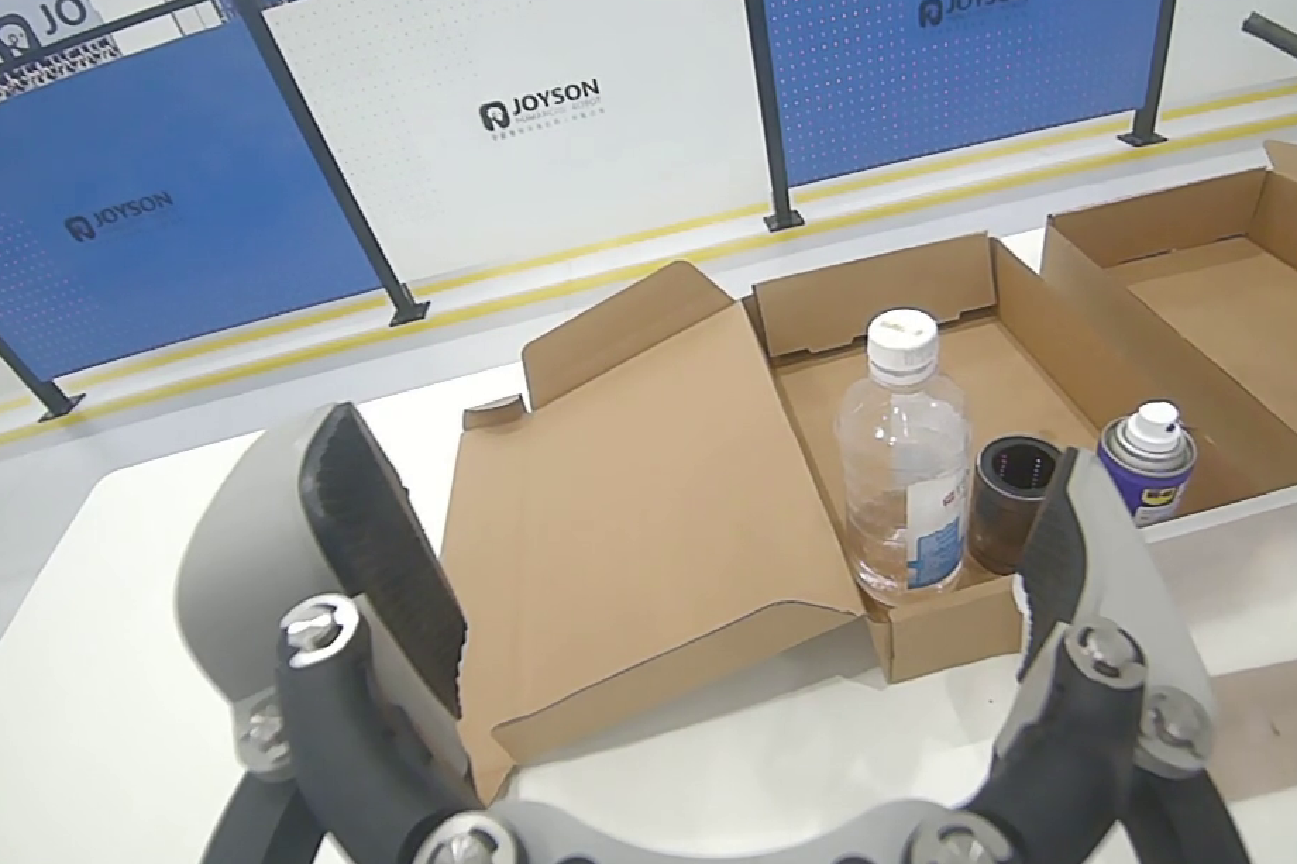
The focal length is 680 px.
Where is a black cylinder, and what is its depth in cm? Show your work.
Location: (1010, 520)
Edge pixels: (977, 563), (1027, 435)
Apparent size = √((1027 - 977)² + (563 - 435)²) = 137 px
True size ≈ 8.1 cm
Depth = focal length × true size / apparent size = 680 × 8.1 / 137 = 40.2 cm
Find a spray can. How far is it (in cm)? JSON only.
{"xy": [1146, 464], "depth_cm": 32.3}
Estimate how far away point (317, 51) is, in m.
2.01
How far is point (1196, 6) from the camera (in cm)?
229.2
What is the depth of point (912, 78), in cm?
234.1
